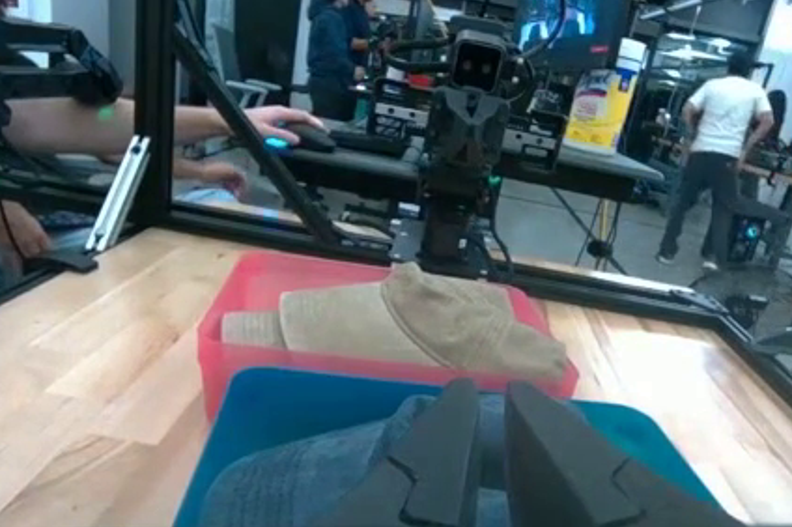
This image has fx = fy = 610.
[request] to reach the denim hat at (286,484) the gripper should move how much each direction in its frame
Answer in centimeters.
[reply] 8.0 left, 11.7 down, 13.1 forward
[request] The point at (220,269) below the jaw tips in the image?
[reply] no
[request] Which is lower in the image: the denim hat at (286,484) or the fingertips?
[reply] the denim hat at (286,484)
